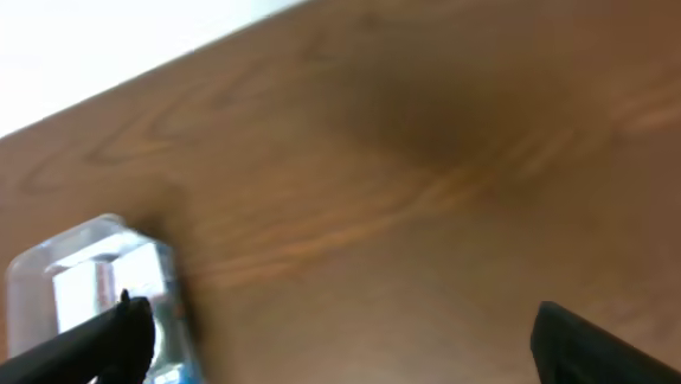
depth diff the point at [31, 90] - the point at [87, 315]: 134 millimeters
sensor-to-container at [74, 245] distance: 398 millimeters
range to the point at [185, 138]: 514 millimeters
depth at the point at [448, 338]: 369 millimeters
